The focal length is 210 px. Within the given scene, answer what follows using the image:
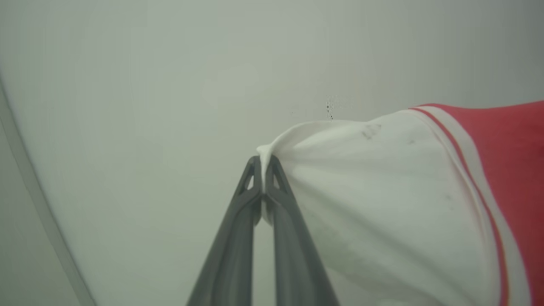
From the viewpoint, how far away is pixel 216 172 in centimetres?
52.4

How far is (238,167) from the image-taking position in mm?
520

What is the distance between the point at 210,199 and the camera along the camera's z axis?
0.524 meters

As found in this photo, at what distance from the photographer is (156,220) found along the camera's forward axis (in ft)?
1.740

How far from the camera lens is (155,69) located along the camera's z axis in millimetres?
499

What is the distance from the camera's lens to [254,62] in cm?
51.0

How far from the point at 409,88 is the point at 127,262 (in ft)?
2.802

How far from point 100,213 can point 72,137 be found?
210mm

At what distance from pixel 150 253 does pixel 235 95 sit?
0.466m

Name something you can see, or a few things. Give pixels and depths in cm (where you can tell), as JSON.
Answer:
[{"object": "pale wall", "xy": [170, 85], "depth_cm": 50.6}, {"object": "white sleeve", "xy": [373, 191]}]

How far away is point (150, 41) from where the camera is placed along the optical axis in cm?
49.1

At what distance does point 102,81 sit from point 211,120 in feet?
0.916

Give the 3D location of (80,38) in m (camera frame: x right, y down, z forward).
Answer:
(-0.460, -0.262, 0.476)

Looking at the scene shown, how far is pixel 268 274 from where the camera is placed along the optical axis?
1.695ft

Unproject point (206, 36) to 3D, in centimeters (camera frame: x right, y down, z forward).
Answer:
(-15.3, -26.6, 49.4)
